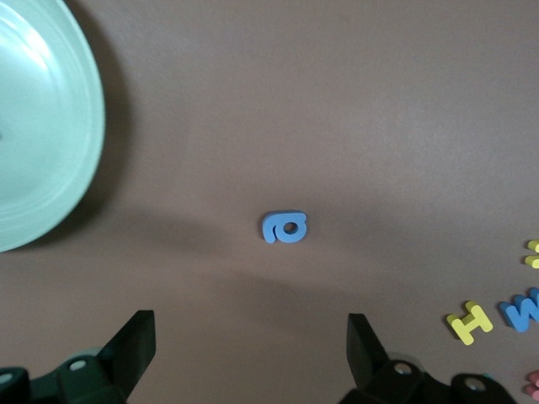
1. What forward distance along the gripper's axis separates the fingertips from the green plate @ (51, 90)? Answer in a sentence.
Looking down the gripper's axis, the fingertips are behind the green plate @ (51, 90) by 61 mm.
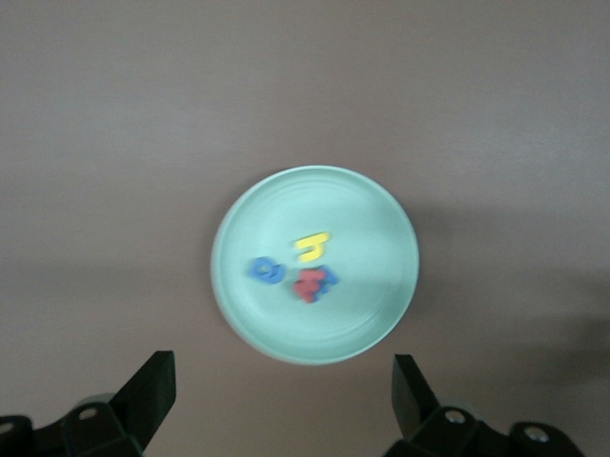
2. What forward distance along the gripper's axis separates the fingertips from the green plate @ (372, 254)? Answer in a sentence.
Looking down the gripper's axis, the fingertips are behind the green plate @ (372, 254) by 221 mm.
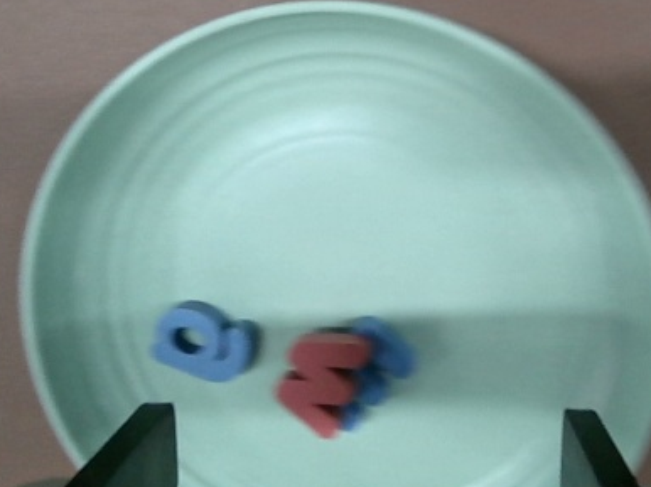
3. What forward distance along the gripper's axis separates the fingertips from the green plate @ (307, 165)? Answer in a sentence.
Looking down the gripper's axis, the fingertips are behind the green plate @ (307, 165) by 53 mm.
